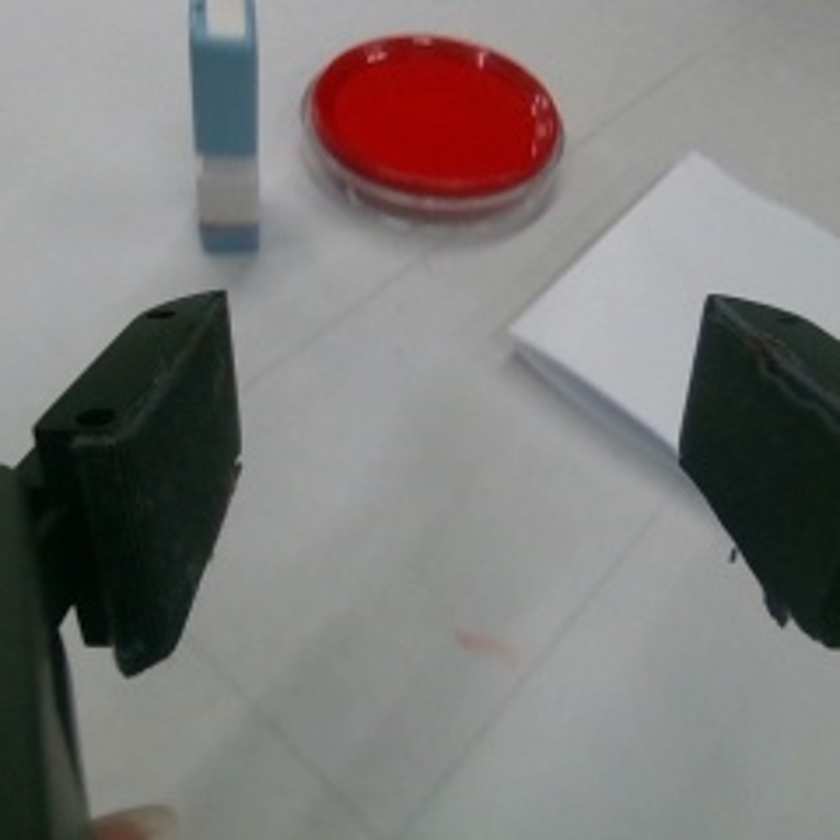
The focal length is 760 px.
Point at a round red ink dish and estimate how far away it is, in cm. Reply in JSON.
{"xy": [432, 113], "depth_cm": 23.0}
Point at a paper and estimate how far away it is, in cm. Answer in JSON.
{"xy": [705, 239], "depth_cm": 21.8}
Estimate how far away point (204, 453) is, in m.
0.098
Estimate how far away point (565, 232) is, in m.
0.226
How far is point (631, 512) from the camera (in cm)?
17.7
